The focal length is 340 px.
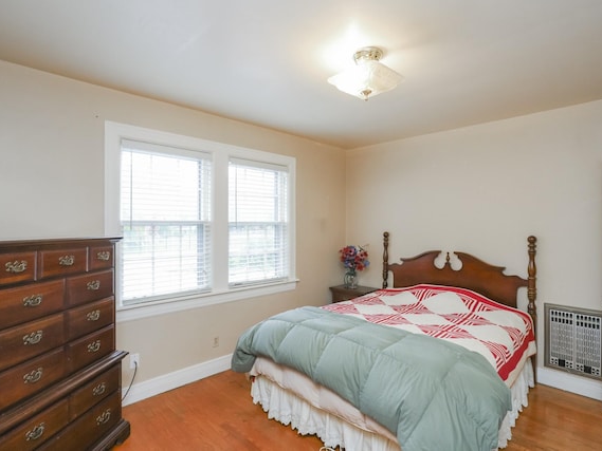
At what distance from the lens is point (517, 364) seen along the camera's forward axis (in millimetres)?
2454

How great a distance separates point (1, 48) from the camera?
2034mm

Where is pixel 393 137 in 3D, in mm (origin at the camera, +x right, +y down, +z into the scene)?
(1119, -1067, 4085)

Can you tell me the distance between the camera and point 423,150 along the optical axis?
395cm

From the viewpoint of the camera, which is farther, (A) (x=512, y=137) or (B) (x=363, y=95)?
(A) (x=512, y=137)

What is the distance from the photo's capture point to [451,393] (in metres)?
1.67

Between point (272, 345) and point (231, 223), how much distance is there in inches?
57.4

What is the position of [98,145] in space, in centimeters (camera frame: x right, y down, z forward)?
(-155, -62, 260)

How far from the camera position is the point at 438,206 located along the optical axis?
3.83 metres

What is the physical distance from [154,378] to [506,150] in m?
3.91

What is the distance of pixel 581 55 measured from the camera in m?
2.08

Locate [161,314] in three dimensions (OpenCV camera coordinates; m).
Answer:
(-1.22, 0.77, 2.94)

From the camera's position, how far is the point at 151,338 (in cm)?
289

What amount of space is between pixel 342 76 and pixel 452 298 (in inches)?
94.2

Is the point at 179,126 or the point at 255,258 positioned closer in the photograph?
the point at 179,126

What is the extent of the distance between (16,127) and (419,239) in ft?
12.5

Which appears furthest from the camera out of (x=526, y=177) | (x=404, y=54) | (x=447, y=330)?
(x=526, y=177)

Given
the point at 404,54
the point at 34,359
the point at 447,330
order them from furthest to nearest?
1. the point at 447,330
2. the point at 404,54
3. the point at 34,359

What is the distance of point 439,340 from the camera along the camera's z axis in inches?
86.1

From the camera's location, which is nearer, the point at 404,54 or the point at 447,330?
the point at 404,54

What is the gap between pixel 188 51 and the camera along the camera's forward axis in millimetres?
2060

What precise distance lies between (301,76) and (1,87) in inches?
77.0

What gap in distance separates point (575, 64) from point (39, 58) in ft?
11.4
